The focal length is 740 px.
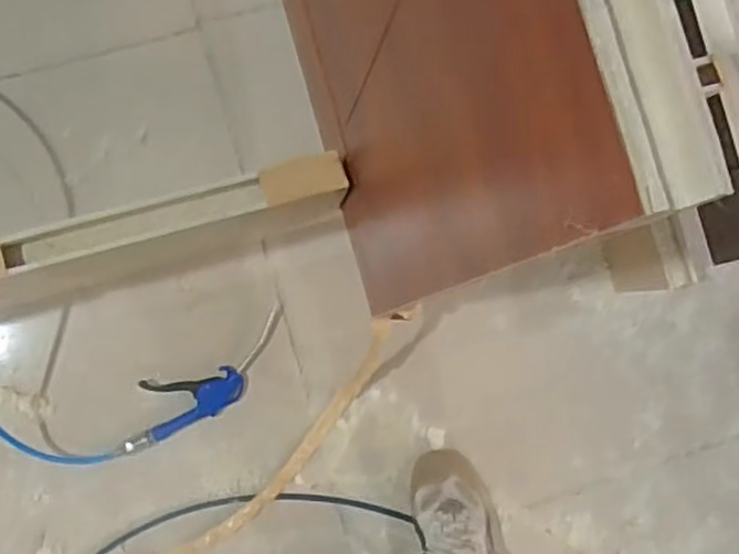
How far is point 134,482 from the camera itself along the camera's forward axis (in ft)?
3.397

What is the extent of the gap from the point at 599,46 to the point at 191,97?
2.855 ft

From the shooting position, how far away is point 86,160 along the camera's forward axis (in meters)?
1.046

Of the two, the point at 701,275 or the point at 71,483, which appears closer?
the point at 71,483

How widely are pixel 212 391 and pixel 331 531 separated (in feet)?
0.885

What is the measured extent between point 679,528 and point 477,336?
43.6 centimetres

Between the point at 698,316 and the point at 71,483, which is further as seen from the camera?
the point at 698,316

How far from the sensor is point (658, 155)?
1.014ft

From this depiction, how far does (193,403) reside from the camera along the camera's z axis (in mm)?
1045

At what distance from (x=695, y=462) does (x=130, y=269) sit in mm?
894

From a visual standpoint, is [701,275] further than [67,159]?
Yes

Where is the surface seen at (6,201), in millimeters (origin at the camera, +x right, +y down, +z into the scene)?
(-502, -104, 1017)

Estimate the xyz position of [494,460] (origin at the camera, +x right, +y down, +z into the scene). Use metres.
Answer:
(0.187, 0.276, 1.105)

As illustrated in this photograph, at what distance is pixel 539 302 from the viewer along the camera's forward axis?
3.654 feet

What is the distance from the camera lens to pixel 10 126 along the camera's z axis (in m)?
1.032

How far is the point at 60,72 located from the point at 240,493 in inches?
25.84

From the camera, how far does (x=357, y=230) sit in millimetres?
850

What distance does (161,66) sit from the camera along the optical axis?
1067 mm

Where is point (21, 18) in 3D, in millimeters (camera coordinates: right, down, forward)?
(-494, -368, 1047)

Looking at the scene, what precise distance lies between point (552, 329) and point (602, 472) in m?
0.235

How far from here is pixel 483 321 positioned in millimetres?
1091
